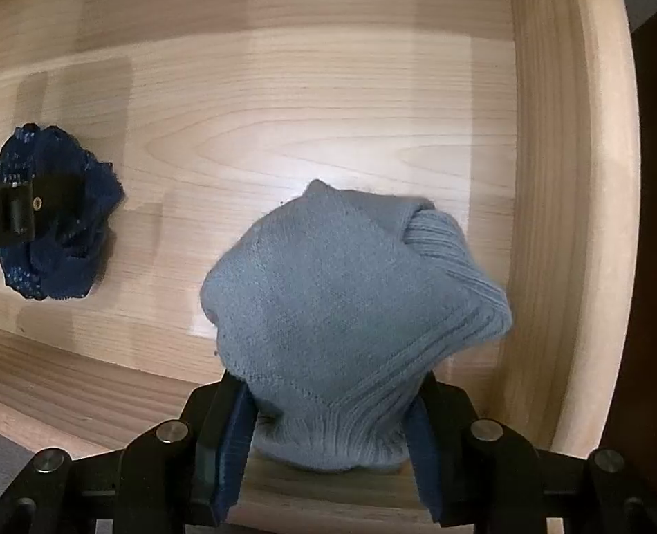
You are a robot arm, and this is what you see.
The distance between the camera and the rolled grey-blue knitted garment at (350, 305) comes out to 89 millimeters.
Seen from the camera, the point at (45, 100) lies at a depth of 182 millimeters.
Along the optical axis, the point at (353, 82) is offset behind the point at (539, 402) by 50 millimeters.
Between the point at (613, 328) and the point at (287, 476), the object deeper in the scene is the point at (287, 476).
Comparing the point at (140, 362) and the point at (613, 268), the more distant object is the point at (140, 362).
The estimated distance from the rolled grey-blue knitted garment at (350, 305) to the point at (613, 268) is 66 millimeters.
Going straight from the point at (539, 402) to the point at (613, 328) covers 37 millimeters.
